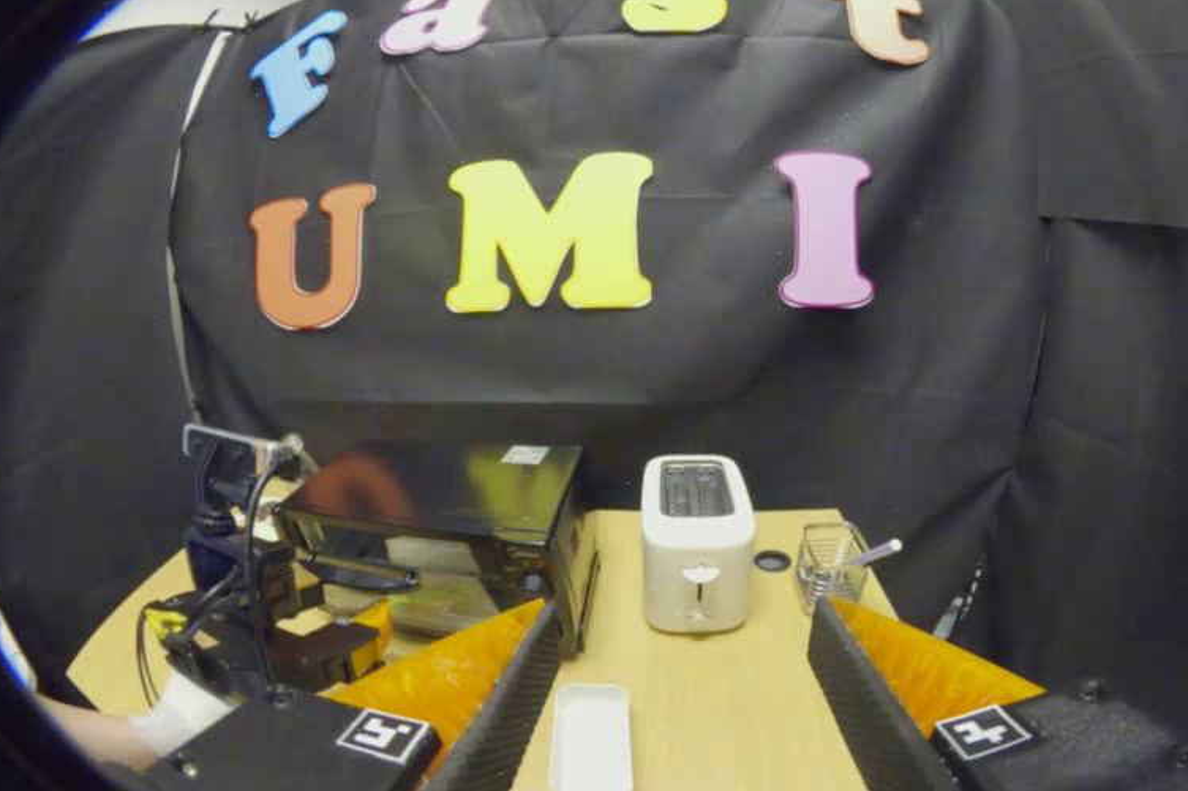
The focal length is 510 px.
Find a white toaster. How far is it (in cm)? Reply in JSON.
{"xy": [697, 513], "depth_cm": 53.9}
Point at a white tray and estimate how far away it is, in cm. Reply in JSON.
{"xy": [591, 706], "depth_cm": 42.3}
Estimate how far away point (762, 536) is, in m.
0.768
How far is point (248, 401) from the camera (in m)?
0.846
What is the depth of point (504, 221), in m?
0.764
